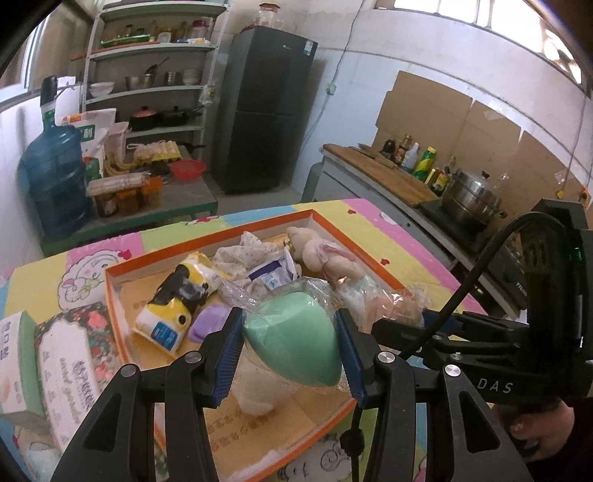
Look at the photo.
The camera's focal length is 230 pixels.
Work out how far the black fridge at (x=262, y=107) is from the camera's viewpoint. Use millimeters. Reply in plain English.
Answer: The camera's distance to the black fridge at (x=262, y=107) comes out to 1546 mm.
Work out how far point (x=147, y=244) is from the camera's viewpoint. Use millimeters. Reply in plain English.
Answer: The camera's distance to point (x=147, y=244) comes out to 263 mm.
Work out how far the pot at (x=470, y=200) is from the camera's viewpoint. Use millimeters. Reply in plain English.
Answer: The camera's distance to the pot at (x=470, y=200) comes out to 697 mm.
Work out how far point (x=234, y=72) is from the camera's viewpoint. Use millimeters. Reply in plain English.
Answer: The camera's distance to point (x=234, y=72) comes out to 1357 mm.
